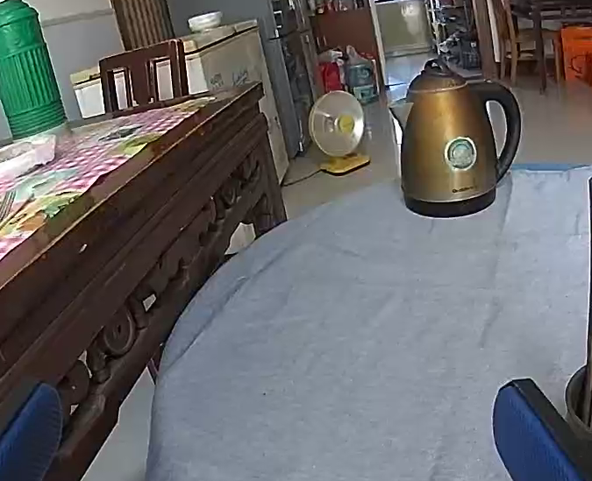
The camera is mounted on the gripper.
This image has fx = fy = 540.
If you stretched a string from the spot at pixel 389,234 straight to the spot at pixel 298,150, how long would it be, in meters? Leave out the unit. 2.57
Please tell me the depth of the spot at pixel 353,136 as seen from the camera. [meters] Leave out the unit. 2.89
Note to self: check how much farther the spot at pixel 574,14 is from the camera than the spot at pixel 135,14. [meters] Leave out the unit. 1.04
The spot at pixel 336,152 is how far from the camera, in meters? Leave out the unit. 2.92
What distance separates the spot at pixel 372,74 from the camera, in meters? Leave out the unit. 4.50
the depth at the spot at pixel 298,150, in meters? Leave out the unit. 3.32
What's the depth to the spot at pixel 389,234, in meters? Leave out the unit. 0.82
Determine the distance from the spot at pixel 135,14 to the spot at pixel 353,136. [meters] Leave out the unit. 1.39
